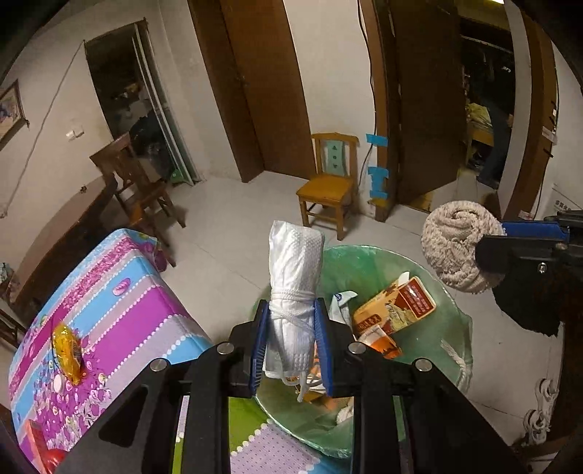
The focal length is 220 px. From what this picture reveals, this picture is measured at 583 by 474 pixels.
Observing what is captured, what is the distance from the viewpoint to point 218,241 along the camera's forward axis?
1.45 meters

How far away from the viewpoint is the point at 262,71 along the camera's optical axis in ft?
4.00

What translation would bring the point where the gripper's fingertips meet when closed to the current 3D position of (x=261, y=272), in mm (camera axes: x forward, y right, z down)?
(1060, -163, 96)

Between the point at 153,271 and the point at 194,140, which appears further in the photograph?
the point at 194,140

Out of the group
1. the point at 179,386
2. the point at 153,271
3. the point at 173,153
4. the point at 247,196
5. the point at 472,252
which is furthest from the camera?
the point at 173,153

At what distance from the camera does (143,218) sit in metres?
1.17

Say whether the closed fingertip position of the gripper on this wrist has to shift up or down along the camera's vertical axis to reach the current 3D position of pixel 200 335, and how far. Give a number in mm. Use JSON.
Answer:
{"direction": "down", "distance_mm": 65}

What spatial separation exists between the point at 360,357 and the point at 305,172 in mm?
1782

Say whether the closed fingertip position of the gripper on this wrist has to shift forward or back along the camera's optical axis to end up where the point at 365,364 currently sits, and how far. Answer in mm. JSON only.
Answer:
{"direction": "back", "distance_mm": 68}

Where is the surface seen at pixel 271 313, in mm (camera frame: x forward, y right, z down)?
(106, -10, 32)

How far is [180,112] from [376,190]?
76.38 inches

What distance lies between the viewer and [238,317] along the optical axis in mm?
1019

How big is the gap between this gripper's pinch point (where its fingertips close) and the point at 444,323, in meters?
0.18

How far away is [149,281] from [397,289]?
0.35 m

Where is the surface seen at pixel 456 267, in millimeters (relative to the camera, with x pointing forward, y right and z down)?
(91, 84, 10)

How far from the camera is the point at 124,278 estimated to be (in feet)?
1.03

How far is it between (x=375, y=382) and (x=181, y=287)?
1368 mm

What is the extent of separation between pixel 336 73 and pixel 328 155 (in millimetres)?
478

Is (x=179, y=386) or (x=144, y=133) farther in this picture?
(x=144, y=133)

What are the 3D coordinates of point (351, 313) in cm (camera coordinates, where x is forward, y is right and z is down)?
(31.1, 8.7, 9.5)

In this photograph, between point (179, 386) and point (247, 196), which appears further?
point (247, 196)

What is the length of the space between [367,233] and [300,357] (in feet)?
3.97

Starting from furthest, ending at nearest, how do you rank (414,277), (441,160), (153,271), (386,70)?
(441,160) → (386,70) → (153,271) → (414,277)

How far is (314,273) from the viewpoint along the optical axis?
4.42 inches

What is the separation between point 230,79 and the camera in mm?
1387

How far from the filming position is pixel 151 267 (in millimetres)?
345

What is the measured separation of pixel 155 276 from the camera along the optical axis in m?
0.32
